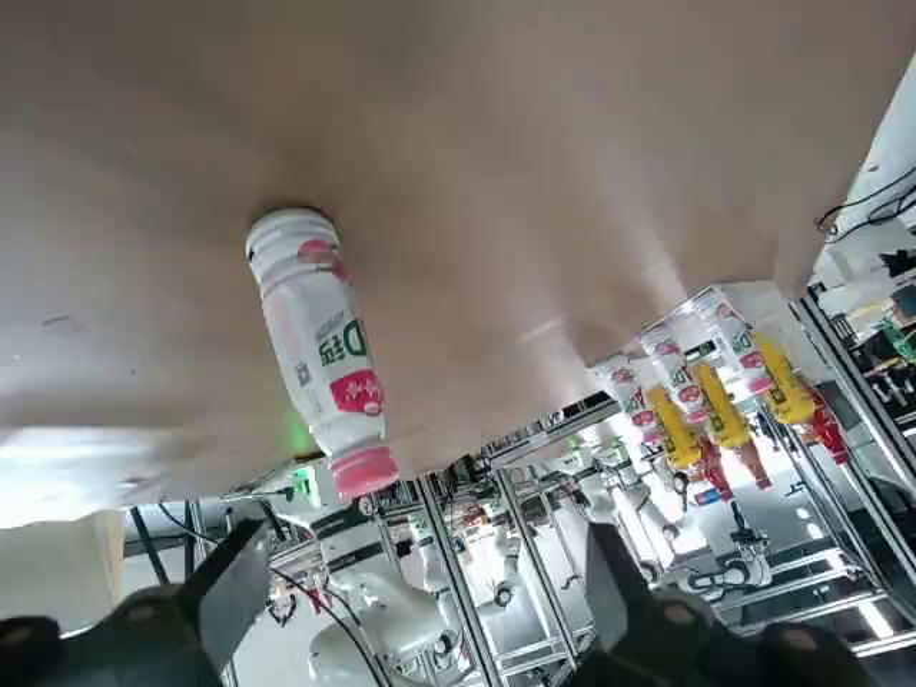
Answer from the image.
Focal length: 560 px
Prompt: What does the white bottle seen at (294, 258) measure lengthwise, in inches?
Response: Roughly 7.9 in.

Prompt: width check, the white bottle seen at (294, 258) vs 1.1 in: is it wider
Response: Yep.

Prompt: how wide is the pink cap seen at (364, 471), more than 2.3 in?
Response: Nope.

